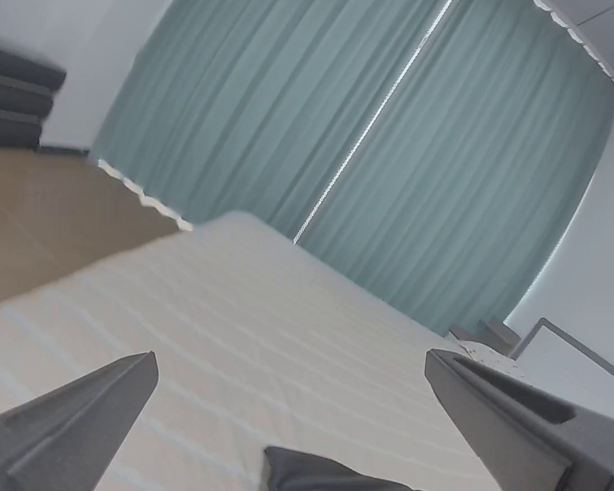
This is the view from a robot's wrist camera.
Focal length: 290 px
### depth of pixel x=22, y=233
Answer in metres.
~0.856 m

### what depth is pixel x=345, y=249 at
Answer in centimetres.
~189.2 cm

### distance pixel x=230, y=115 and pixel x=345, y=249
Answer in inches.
~45.2 in

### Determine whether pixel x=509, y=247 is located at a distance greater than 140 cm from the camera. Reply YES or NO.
YES

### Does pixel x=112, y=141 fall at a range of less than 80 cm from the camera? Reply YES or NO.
NO

